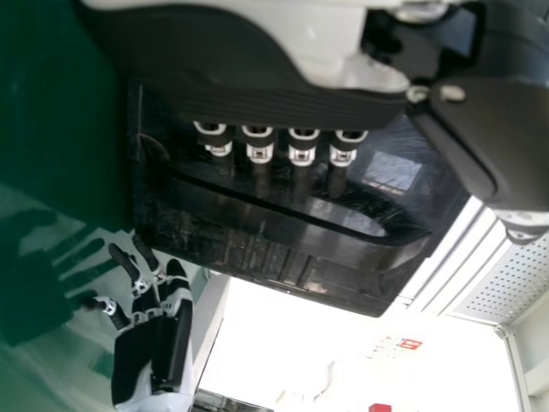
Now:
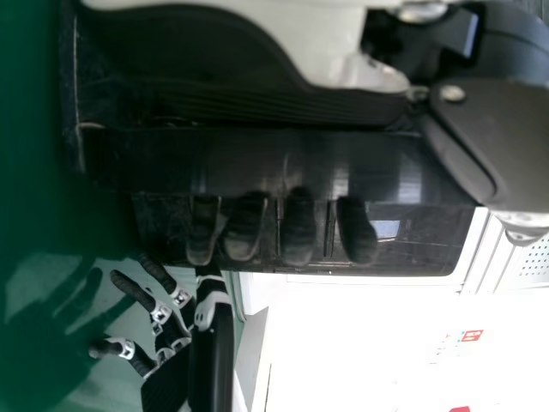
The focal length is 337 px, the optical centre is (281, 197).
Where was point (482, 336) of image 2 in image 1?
[420, 347]
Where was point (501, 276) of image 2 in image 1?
[449, 303]
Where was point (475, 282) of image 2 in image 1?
[424, 302]
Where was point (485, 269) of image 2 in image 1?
[437, 293]
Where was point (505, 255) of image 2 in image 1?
[458, 287]
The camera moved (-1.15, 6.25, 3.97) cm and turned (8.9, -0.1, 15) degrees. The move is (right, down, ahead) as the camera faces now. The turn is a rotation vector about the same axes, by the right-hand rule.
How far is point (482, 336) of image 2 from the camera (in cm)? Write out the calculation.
In image 1: (420, 347)
Lens distortion: too large to triangulate
Depth ≈ 60.8 cm
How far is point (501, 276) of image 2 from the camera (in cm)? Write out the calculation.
In image 1: (449, 303)
Lens distortion: too large to triangulate
Depth ≈ 52.9 cm
